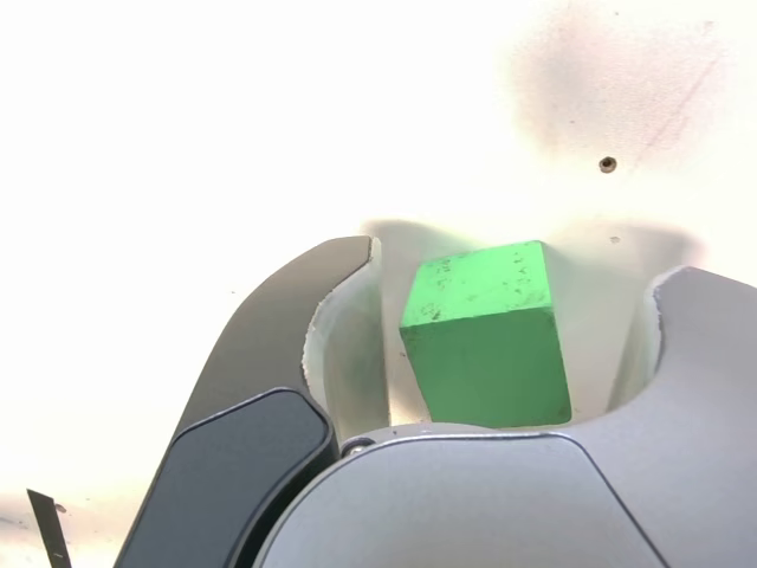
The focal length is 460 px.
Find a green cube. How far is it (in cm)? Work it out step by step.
Pixel: (489, 337)
Endpoints: (408, 356), (556, 330)
Span in pixels = sqrt((556 - 408)**2 + (356 - 330)**2) = 150 px
True span ~ 3.8 cm
Depth = focal length * true span / span in pixels = 460 * 3.8 / 150 = 11.7 cm
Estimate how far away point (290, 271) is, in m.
0.100
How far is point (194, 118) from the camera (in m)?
0.153
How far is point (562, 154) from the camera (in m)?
0.131
